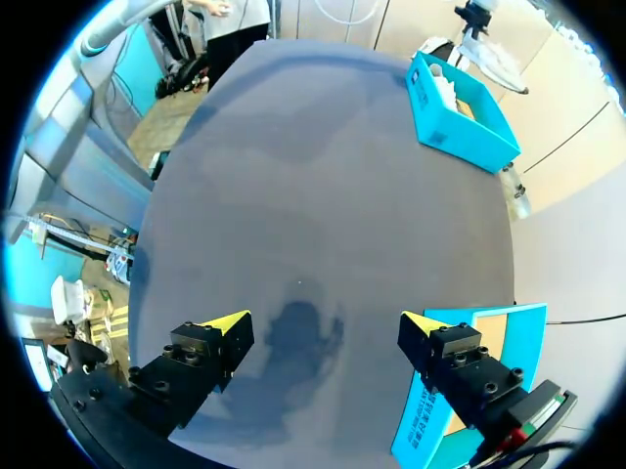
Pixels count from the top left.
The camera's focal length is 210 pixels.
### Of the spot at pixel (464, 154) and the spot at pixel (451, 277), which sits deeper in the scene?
The spot at pixel (464, 154) is the more distant one.

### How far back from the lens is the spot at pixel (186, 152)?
I'd estimate 0.393 metres.

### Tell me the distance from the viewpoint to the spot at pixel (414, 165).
About 0.435 metres from the camera.

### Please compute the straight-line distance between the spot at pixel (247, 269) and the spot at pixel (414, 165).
About 0.426 metres apart.

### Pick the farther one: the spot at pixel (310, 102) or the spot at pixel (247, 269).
the spot at pixel (310, 102)

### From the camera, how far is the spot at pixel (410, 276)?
0.371 metres from the camera.

